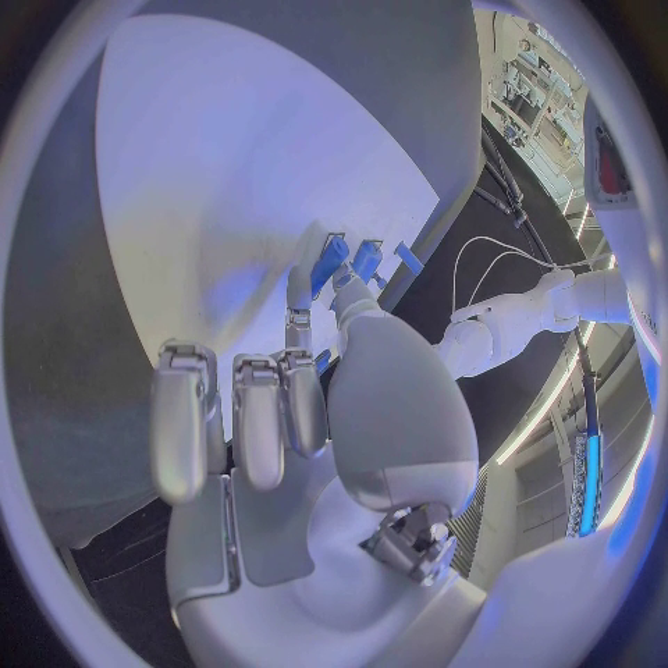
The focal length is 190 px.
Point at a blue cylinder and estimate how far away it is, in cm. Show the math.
Pixel: (368, 258)
Edges: (355, 255), (377, 267)
Size in the image = √((377 − 355)² + (267 − 255)²) = 25 px
Real size ≈ 2.0 cm
Distance = focal length × real size ÷ size in the image = 190 × 2.0 ÷ 25 = 15.2 cm
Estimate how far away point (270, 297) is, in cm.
13.3
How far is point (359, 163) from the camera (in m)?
0.10
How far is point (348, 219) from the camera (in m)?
0.14
